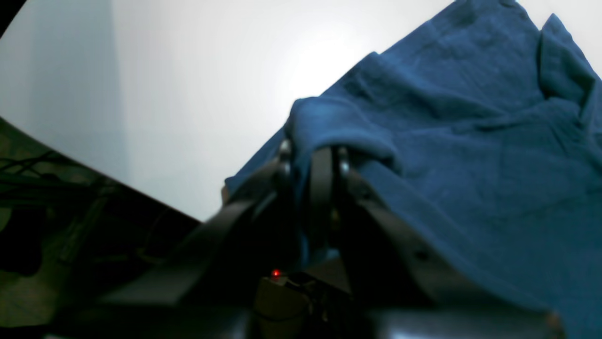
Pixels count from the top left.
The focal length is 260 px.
The range from the camera to the spot at pixel column 257, row 157 is 0.21 m.
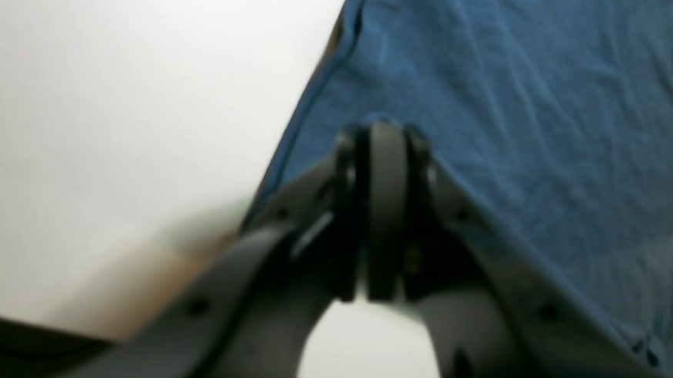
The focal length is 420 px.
The range from the camera to the spot at pixel column 446, row 311 is 0.09 m.
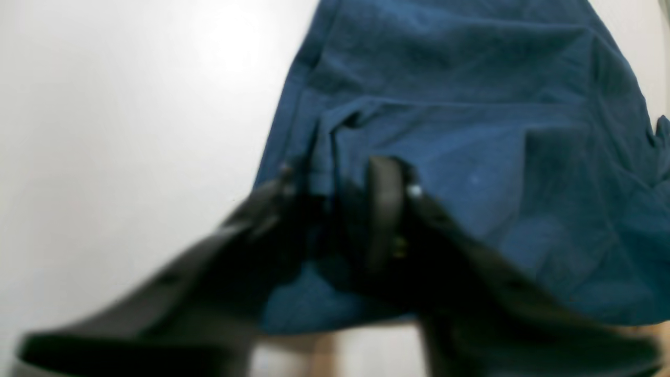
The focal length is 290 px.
The range from the camera to the spot at pixel column 21, row 250 is 0.09 m.
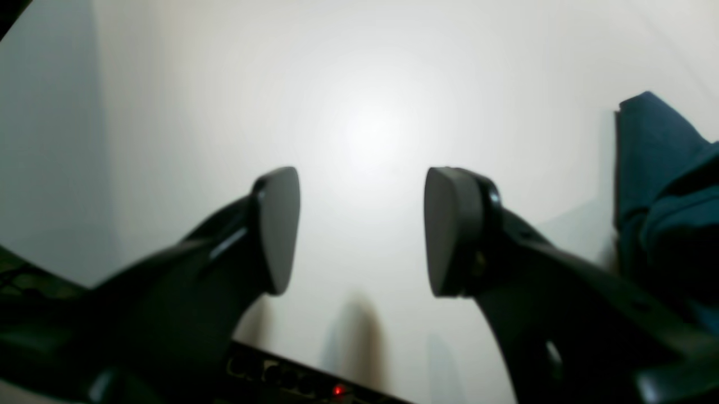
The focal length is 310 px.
The range from the camera to the spot at pixel column 314, row 191 is 0.19 m.
